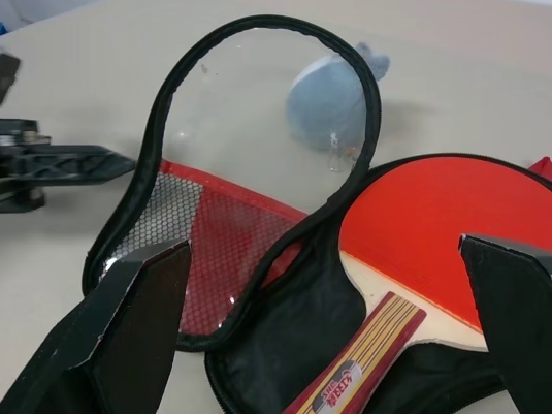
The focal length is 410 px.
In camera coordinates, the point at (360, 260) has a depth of 10 inches.
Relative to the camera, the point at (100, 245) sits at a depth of 10 inches.
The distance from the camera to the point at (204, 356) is 9 inches.
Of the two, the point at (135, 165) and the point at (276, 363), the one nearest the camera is the point at (276, 363).
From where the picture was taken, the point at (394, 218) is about 10 inches away.
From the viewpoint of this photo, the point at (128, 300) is 3 inches away.
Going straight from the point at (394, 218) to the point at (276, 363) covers 5 inches.
